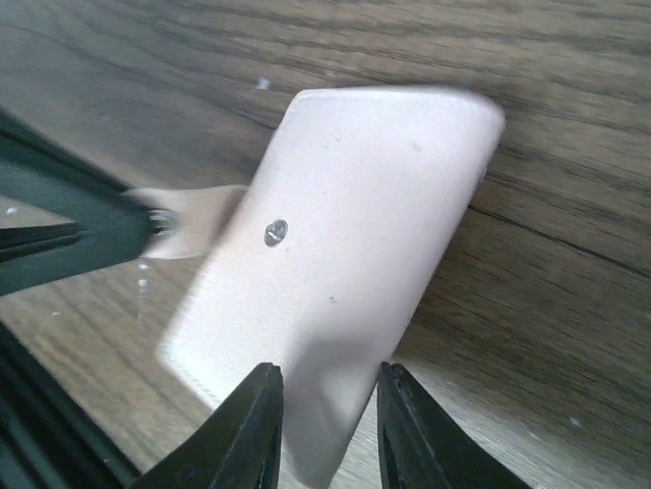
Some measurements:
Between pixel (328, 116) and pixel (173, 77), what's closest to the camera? pixel (328, 116)
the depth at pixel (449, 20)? 14.1 centimetres
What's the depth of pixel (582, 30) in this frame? 12.2 centimetres
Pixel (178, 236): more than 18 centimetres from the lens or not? nope
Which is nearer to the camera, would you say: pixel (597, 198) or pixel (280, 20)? pixel (597, 198)
